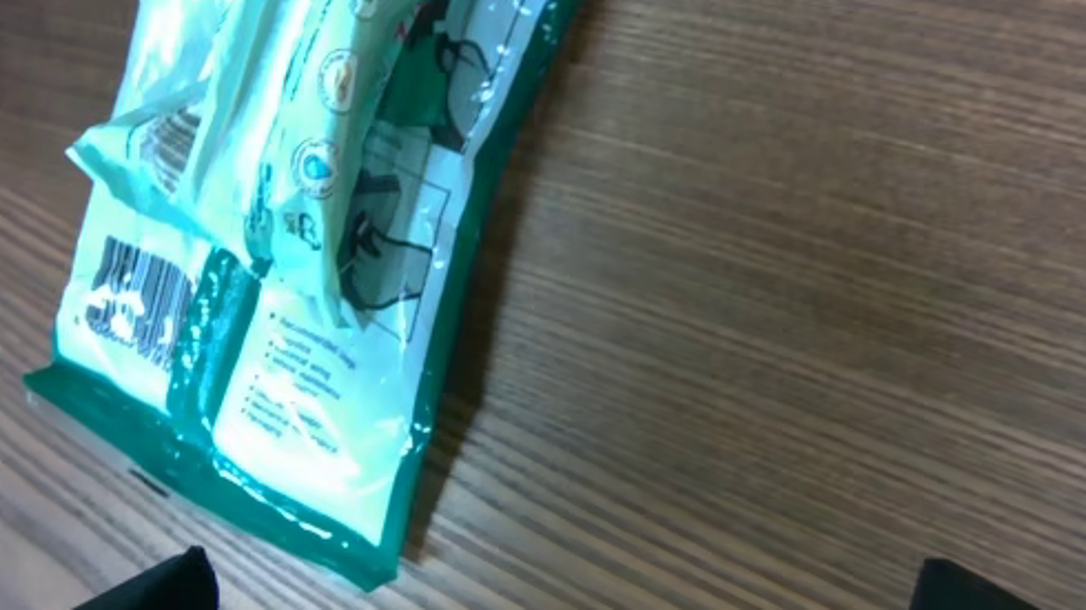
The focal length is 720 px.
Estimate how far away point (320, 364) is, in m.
0.195
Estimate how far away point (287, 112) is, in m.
0.152
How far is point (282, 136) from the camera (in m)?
0.153
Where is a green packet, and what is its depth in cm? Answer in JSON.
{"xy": [262, 404], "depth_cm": 20.2}
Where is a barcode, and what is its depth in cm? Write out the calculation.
Position in the image: (142, 289)
Opposite edges: (123, 345), (153, 256)
Size in pixels = sqrt((153 - 123)^2 + (345 - 256)^2) = 94 px
Actual size ≈ 2.9 cm
Distance from the camera = focal length * actual size / size in pixels = 720 * 2.9 / 94 = 22.2 cm
